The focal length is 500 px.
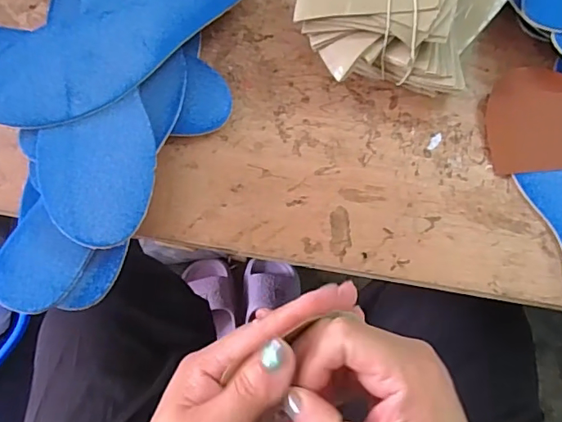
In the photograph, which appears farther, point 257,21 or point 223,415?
point 257,21

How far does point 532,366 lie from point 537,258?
20.9 centimetres

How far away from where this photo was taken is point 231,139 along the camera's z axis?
1.328 feet

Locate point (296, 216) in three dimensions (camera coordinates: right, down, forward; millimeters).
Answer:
(12, 4, 384)

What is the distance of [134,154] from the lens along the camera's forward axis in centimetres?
35.7

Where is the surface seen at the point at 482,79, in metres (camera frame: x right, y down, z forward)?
(0.179, -0.117, 0.445)

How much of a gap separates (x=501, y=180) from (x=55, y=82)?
0.355 m

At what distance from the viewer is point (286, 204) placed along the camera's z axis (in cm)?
38.7

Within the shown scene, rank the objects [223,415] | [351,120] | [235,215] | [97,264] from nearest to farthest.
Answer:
[223,415] → [97,264] → [235,215] → [351,120]

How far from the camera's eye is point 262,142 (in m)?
0.405

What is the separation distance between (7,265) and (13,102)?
0.114m

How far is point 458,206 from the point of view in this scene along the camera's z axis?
0.395 m

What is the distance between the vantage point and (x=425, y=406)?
228 mm

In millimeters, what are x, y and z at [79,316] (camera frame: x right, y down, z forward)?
(-206, 108, 506)

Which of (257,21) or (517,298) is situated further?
(257,21)

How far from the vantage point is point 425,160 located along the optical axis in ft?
1.344

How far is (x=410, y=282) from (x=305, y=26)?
0.213m

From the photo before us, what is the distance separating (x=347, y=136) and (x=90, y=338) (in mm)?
320

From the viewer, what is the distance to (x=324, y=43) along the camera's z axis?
393 mm

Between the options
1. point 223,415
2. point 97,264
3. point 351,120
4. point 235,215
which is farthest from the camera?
point 351,120

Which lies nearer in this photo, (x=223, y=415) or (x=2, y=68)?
(x=223, y=415)

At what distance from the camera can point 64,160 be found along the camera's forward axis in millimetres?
346

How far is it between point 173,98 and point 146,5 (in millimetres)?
78
